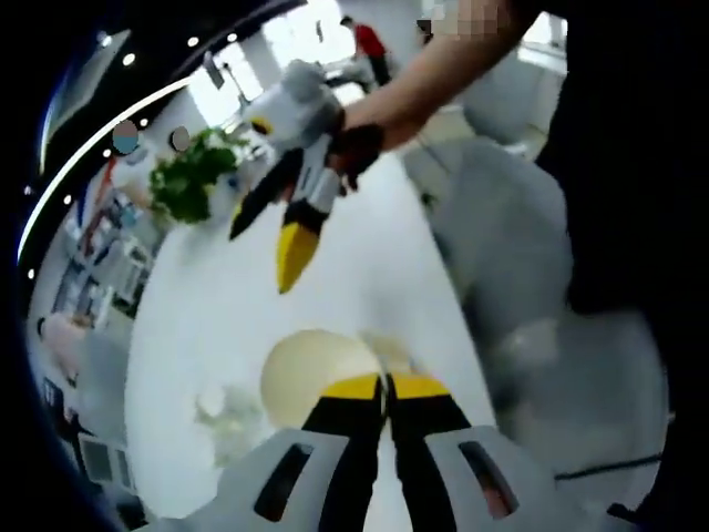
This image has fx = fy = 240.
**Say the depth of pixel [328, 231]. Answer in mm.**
436

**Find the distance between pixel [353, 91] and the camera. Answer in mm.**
1086

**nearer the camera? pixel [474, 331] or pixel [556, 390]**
pixel [556, 390]

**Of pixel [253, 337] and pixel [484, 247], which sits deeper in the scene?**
pixel [253, 337]

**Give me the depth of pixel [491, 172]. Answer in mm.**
234

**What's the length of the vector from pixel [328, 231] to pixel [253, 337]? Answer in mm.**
240

